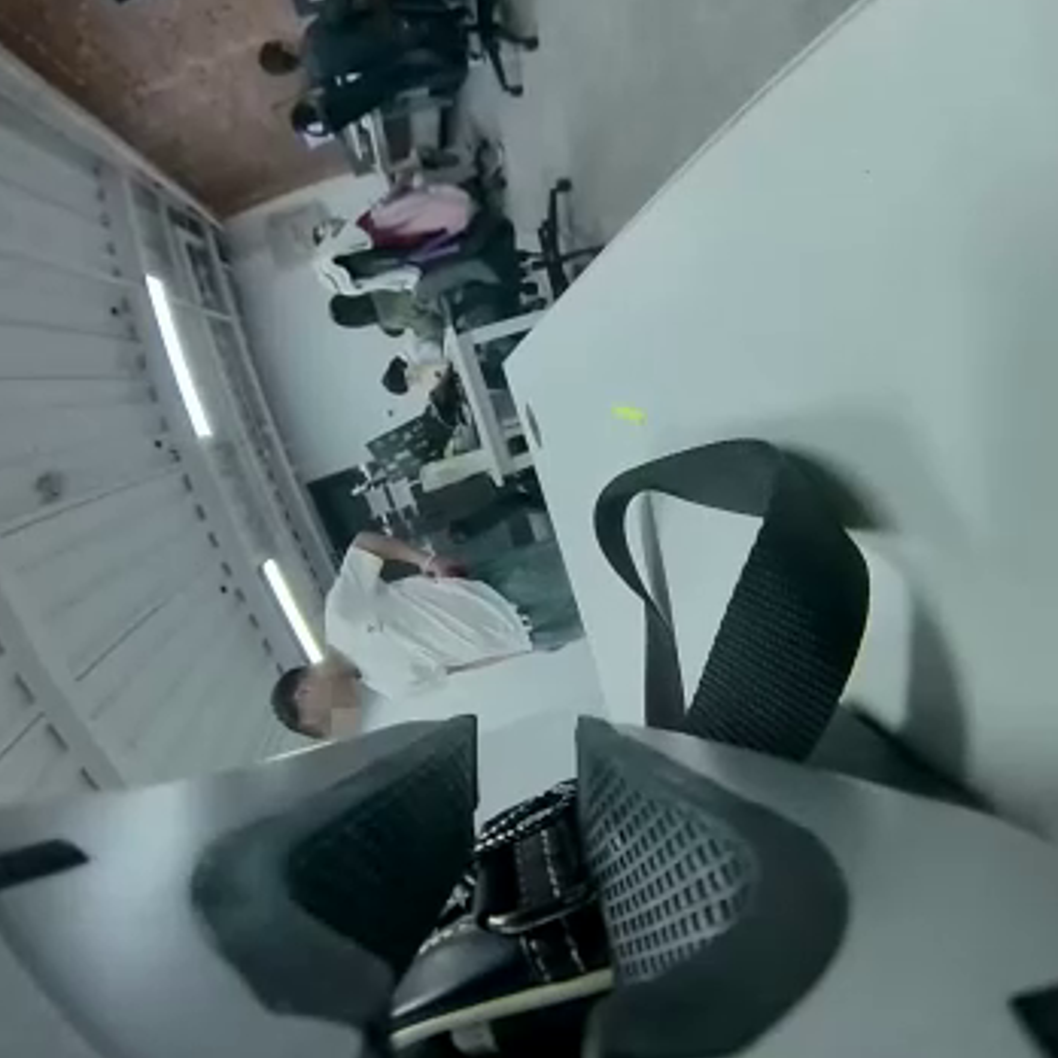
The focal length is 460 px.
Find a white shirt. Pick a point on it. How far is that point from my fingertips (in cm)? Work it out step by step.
Where the fingertips would meet: at (499, 715), depth ≈ 10.7 cm
White shirt: at (414, 630), depth ≈ 139.2 cm
Ahead = object depth - fingertip depth = 139.2 - 10.7 = 128.5 cm
Right of the fingertips ≈ -34.7 cm
Down from the fingertips ≈ 36.1 cm
Total distance = sqrt(ahead^2 + right^2 + down^2) = sqrt(128.5^2 + (-34.7)^2 + 36.1^2) = 137.9 cm
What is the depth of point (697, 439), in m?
0.190
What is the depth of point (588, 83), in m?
1.361
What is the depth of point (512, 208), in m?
2.738
